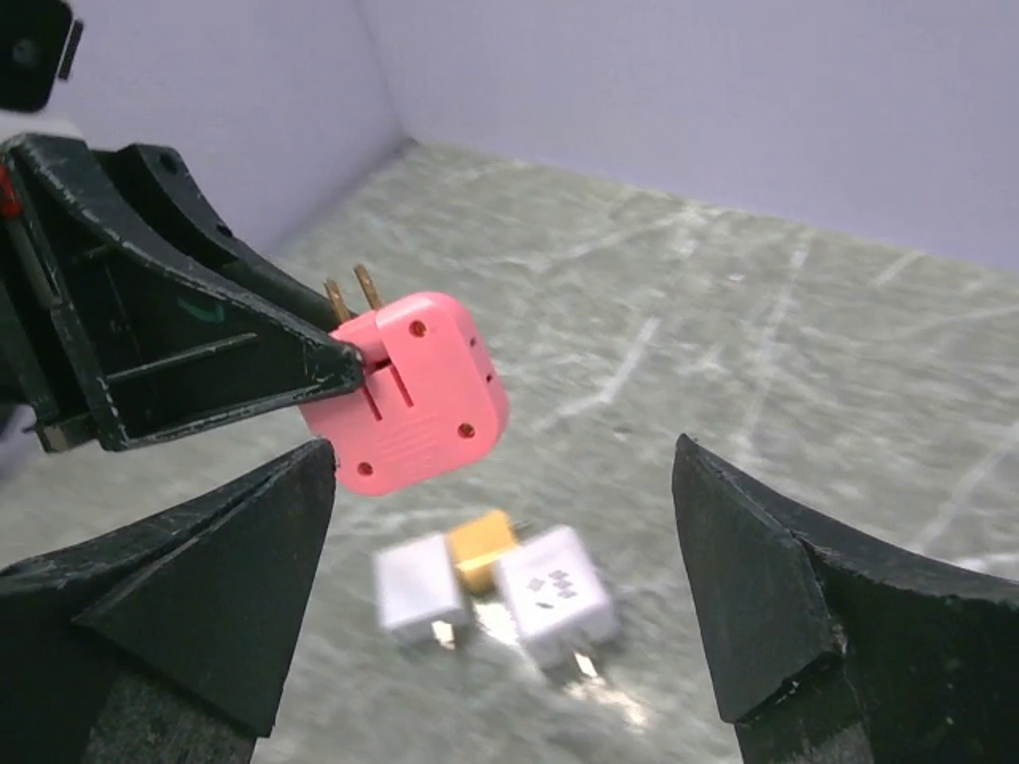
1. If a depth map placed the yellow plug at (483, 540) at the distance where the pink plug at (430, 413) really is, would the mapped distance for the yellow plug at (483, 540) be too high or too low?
Too low.
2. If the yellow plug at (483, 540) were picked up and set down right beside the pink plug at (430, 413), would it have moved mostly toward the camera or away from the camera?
Toward the camera.
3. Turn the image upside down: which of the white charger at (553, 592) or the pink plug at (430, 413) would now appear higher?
The white charger.
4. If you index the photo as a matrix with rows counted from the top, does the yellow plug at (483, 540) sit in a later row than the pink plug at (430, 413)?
Yes.
